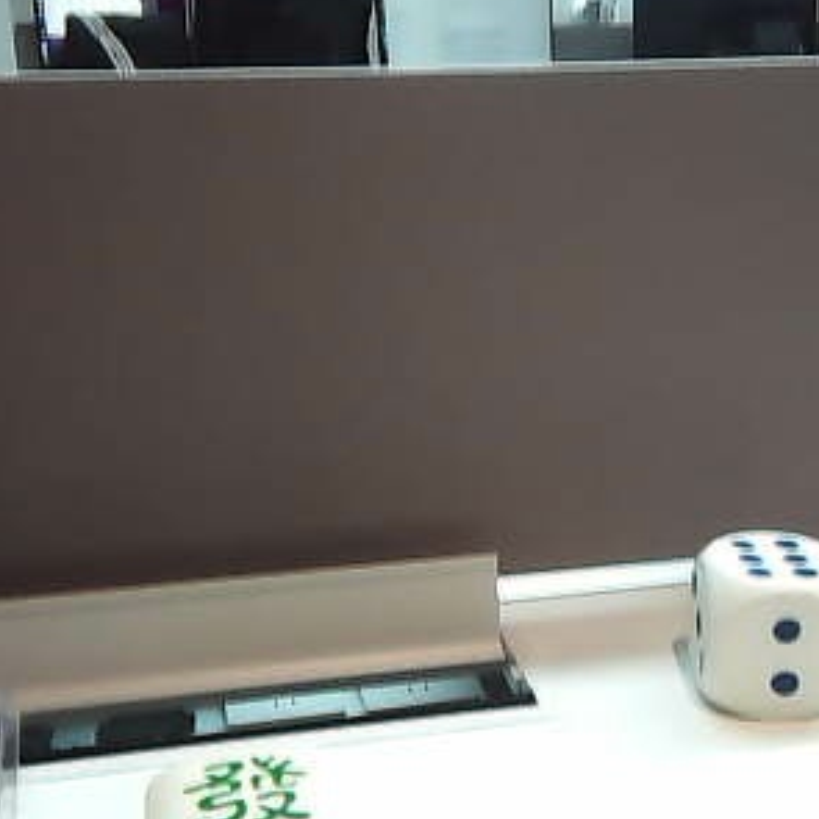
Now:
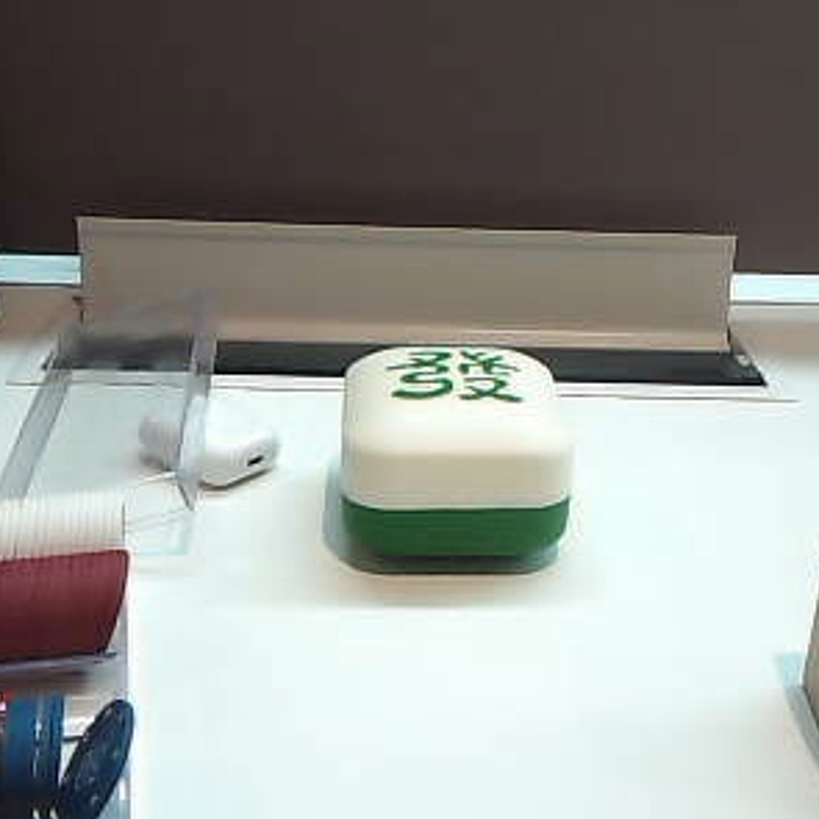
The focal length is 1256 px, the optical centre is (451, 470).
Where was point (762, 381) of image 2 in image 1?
[532, 699]
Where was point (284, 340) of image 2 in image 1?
[86, 706]
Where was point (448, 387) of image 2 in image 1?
[242, 810]
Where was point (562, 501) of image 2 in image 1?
out of view
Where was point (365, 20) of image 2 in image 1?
[137, 406]
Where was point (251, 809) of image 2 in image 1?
out of view
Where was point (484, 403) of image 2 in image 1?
out of view
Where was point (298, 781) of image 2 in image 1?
out of view
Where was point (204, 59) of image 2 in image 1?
out of view
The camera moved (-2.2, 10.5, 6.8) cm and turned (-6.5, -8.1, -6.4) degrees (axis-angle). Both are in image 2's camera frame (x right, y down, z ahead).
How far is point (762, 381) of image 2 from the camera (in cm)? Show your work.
Match in image 1: (532, 699)
Lens distortion: small
With the camera's turn undone = (532, 699) rotated by (6.5, 8.1, 6.4) degrees = (692, 575)
Parallax in y = 575 - 381 = 194 px
Pixels from centre = 575 - 470 = 105 px
Depth = (focal length * move down - pixels from centre * move ahead) / parallax = (1256 * 10.5 - 105 * 6.8) / 194 = (13188 - 714) / 194 = 12474 / 194 = 64.3 cm
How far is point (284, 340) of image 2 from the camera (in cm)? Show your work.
Match in image 1: (86, 706)
Lens distortion: small
With the camera's turn undone = (86, 706) rotated by (6.5, 8.1, 6.4) degrees = (260, 526)
Parallax in y = 526 - 340 = 186 px
Pixels from centre = 526 - 470 = 56 px
Depth = (focal length * move down - pixels from centre * move ahead) / parallax = (1256 * 10.5 - 56 * 6.8) / 186 = (13188 - 380.8) / 186 = 12807.2 / 186 = 68.9 cm
